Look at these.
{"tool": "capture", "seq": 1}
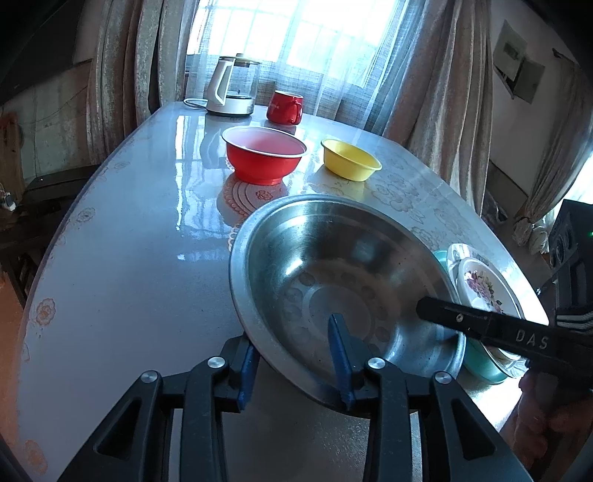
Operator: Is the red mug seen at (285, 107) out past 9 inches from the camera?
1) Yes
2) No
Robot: 1
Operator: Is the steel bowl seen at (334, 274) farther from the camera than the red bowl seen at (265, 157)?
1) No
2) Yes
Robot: 1
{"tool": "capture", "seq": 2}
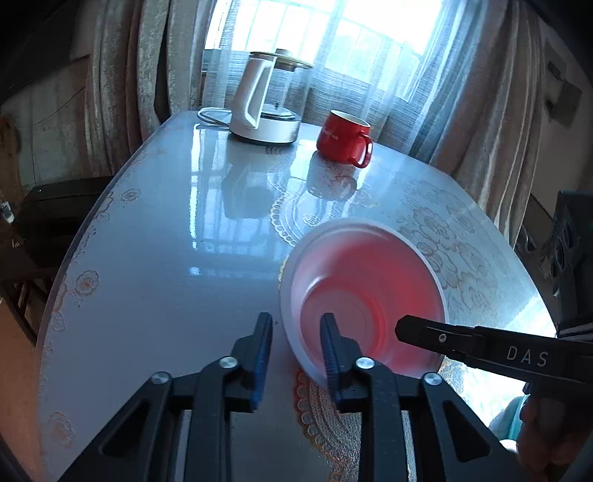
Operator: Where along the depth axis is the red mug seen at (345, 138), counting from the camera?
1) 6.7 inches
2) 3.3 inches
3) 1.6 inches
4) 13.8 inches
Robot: 4
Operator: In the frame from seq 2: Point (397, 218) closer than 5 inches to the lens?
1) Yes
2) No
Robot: 2
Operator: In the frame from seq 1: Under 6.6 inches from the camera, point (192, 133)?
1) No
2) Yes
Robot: 1
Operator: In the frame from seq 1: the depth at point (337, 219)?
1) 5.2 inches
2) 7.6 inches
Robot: 2
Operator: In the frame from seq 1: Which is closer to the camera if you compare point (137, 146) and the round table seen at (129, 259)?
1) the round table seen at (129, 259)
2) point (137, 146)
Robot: 1
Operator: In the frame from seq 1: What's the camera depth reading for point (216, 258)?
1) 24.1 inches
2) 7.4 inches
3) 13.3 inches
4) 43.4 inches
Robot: 2
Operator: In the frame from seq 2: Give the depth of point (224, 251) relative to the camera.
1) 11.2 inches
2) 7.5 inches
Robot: 2
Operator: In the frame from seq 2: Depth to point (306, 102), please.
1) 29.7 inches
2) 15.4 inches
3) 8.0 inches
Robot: 1
